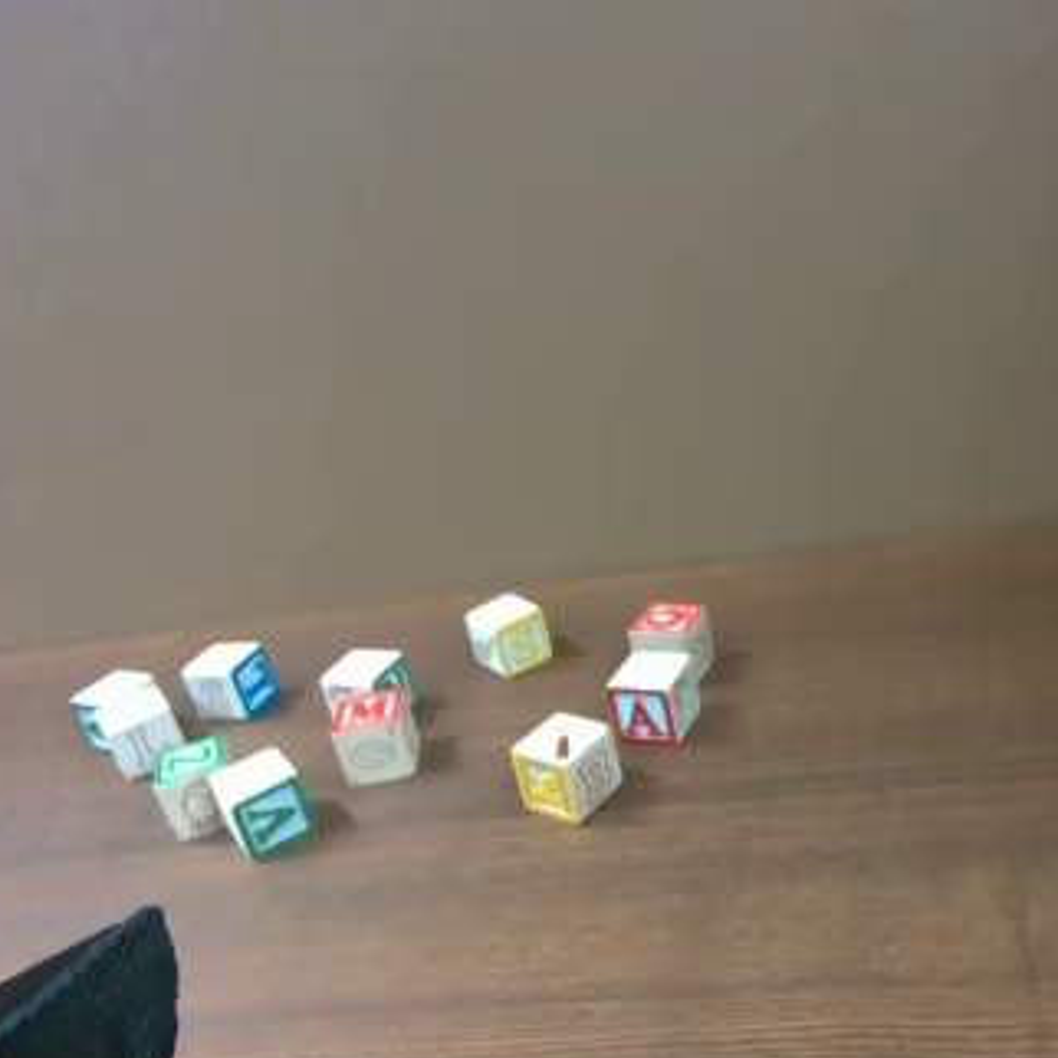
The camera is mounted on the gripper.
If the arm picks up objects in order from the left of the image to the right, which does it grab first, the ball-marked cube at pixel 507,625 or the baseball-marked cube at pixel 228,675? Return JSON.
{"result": "the baseball-marked cube"}

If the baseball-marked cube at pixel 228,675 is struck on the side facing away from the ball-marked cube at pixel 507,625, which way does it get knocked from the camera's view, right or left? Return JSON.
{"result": "right"}

